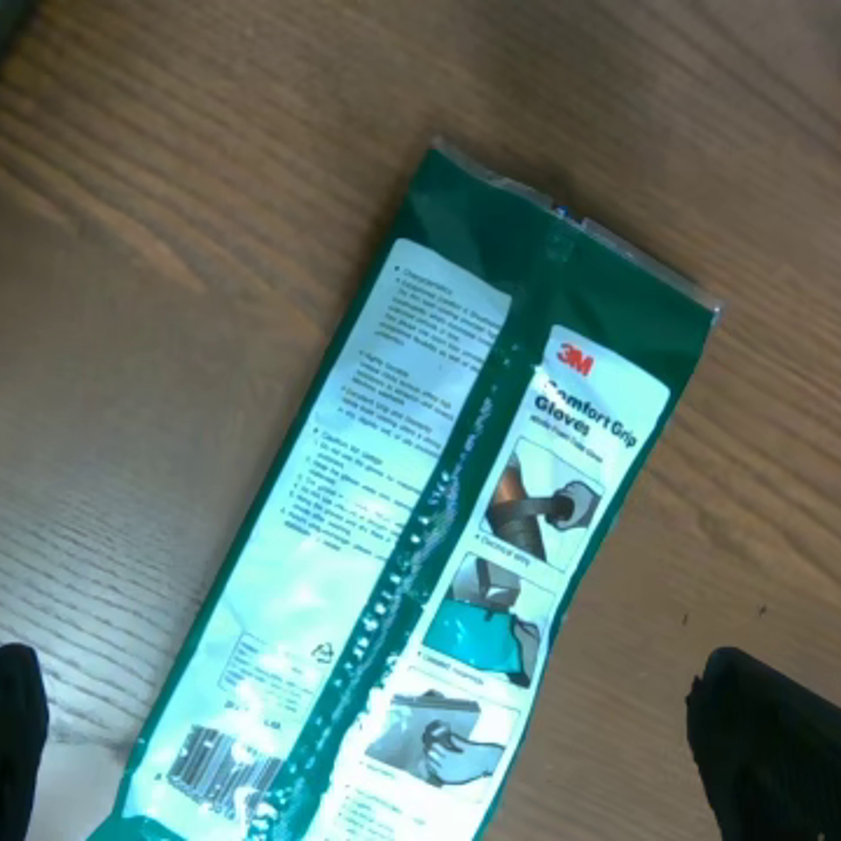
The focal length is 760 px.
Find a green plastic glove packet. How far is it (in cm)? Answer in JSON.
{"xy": [335, 732], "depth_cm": 28.1}
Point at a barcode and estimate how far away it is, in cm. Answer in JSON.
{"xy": [225, 772], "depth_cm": 28.0}
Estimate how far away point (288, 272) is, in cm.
32.4
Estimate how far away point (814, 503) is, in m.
0.35
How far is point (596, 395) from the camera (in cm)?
29.7
